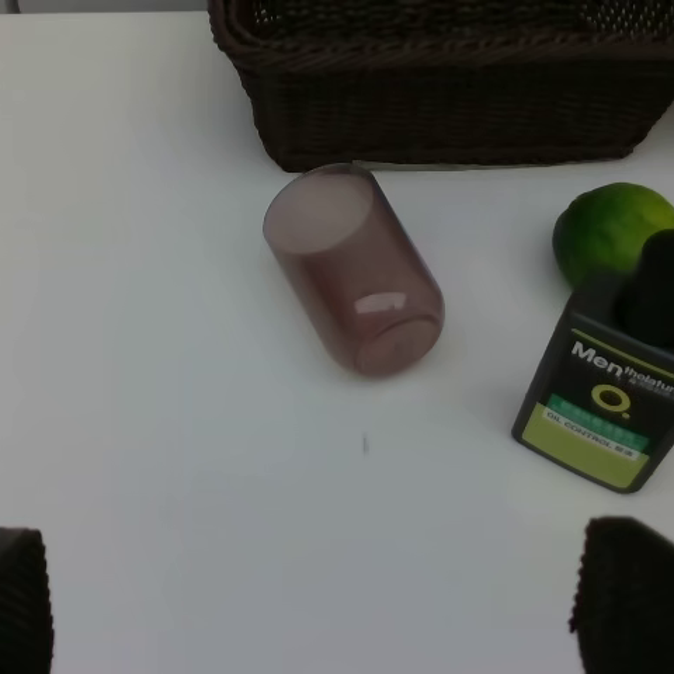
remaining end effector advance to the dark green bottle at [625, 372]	20.4 cm
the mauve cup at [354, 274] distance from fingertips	29.2 cm
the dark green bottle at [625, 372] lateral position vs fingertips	13.0 cm to the right
